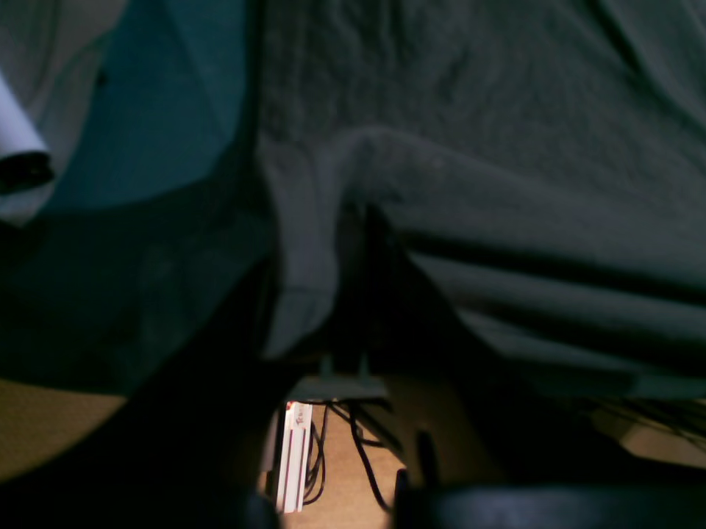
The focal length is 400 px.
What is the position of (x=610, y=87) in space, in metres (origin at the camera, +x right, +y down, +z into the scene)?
(0.133, -0.092, 0.209)

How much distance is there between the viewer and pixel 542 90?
197mm

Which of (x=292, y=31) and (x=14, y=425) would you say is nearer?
(x=292, y=31)

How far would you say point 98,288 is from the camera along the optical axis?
138 millimetres

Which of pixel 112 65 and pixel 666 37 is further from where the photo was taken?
pixel 666 37

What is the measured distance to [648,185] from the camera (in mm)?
216

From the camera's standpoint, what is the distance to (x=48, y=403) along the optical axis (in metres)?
0.753

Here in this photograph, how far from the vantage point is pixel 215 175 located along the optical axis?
151mm

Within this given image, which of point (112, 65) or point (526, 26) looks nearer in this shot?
point (112, 65)

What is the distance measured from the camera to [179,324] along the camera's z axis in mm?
138

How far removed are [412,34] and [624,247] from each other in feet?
0.467

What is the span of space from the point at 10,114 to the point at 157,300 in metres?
0.072

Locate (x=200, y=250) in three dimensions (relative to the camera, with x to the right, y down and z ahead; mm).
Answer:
(-55, -5, 144)

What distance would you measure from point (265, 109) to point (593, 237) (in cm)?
16.1

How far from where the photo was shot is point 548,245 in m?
0.183

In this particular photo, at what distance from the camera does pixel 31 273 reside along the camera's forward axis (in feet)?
0.430

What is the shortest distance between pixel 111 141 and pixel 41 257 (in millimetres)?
46

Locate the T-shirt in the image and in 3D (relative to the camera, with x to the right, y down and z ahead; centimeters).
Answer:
(528, 148), at (8.4, -5.6, 19.3)
